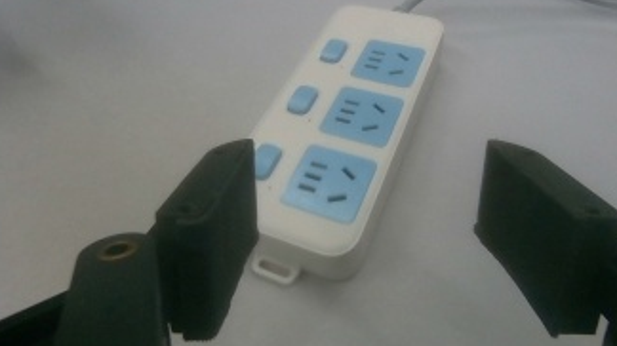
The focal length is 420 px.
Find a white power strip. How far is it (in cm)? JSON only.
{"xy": [332, 134], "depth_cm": 20.1}
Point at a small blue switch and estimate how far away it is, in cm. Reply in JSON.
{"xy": [334, 50], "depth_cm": 23.9}
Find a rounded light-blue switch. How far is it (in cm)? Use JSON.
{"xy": [303, 97], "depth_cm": 21.6}
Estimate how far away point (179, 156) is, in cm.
23.8
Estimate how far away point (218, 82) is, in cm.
27.5
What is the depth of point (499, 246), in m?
0.092
